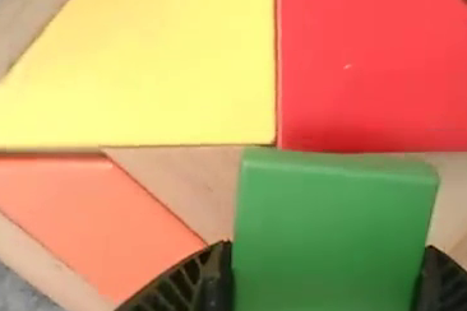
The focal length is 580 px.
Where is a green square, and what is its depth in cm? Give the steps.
Pixel: (333, 244)
Edge pixels: (235, 235), (422, 251)
Apparent size = √((422 − 235)² + (251 − 235)²) = 188 px
Actual size ≈ 3.5 cm
Depth = focal length × actual size / apparent size = 580 × 3.5 / 188 = 10.8 cm
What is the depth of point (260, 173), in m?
0.106
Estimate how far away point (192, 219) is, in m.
0.131
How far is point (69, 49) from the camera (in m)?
0.119
